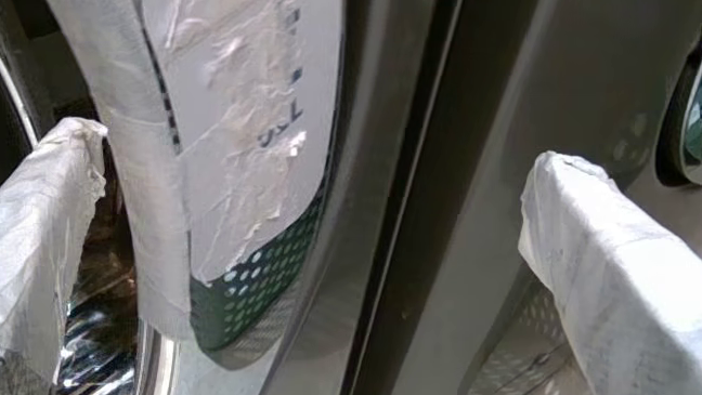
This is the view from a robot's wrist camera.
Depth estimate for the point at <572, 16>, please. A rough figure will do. Close to 0.25 meters.
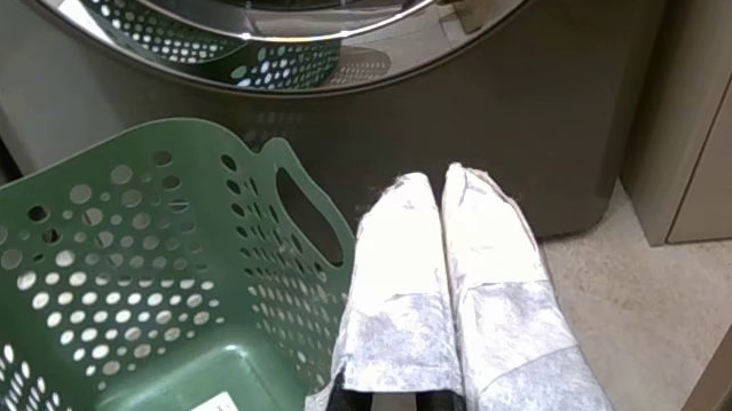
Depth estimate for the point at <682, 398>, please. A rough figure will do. Close to 0.76 meters.
